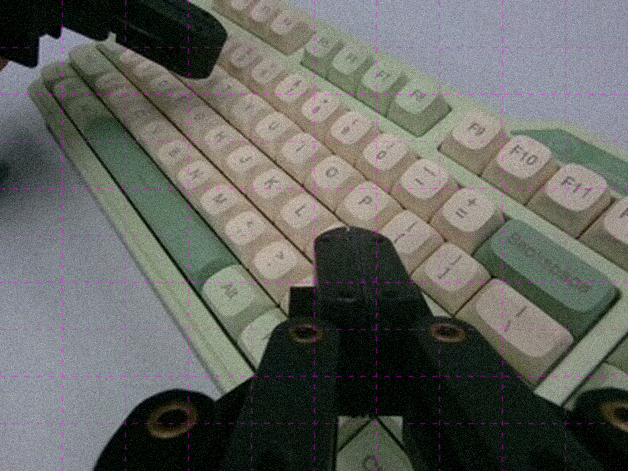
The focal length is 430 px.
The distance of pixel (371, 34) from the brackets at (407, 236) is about 16.8 cm.
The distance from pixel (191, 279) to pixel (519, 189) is 11.7 cm.
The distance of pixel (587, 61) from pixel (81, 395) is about 27.7 cm.
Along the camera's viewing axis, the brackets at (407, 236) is 14.1 cm out.
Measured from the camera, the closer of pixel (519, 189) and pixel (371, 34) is pixel (519, 189).
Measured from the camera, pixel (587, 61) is 21.4 cm away.
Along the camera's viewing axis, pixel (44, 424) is 15.8 cm out.
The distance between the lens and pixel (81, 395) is 16.2 cm.
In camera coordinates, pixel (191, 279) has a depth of 15.3 cm.
